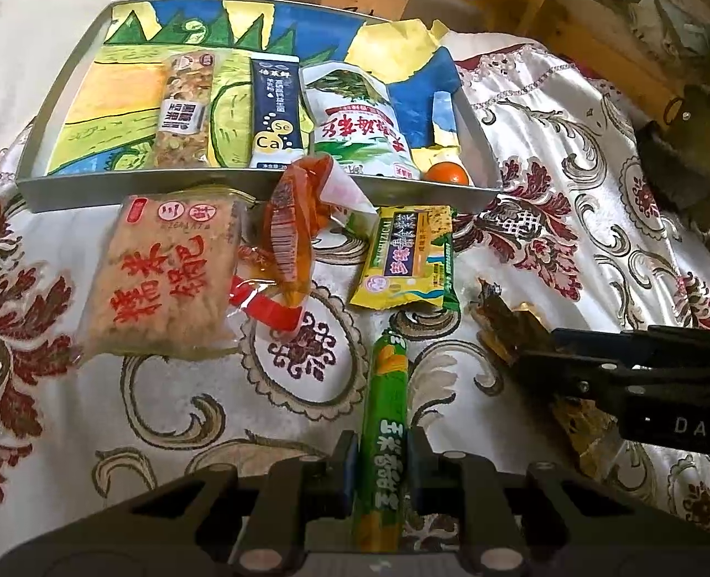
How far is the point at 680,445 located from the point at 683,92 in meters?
0.39

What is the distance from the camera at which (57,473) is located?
12.8 cm

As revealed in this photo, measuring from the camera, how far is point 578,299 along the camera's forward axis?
0.27m

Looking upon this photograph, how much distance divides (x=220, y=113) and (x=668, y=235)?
437mm

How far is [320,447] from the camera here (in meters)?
0.17

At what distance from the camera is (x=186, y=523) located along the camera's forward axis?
0.200ft

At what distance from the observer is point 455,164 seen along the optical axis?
1.005 feet

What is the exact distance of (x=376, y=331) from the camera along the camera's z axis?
0.22 m

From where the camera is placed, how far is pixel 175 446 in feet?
0.51

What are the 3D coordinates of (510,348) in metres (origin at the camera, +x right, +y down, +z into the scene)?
(0.081, 0.030, 0.202)

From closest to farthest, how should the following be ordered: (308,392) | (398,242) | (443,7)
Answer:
1. (308,392)
2. (398,242)
3. (443,7)

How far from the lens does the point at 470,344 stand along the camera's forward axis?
20.4 cm

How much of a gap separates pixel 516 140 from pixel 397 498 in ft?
1.18

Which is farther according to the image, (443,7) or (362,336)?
(443,7)

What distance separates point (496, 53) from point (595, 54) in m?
0.20

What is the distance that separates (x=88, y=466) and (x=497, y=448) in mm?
187

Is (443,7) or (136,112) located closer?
(136,112)

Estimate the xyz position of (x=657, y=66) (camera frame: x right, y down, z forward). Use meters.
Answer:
(0.402, -0.329, 0.389)

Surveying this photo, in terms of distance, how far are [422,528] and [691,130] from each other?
1.348ft

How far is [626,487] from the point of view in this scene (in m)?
0.19

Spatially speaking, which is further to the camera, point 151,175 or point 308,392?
point 151,175

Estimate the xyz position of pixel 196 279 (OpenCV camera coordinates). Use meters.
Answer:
(-0.077, -0.006, 0.188)

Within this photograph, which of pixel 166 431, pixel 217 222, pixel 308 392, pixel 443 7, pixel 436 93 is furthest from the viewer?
pixel 443 7
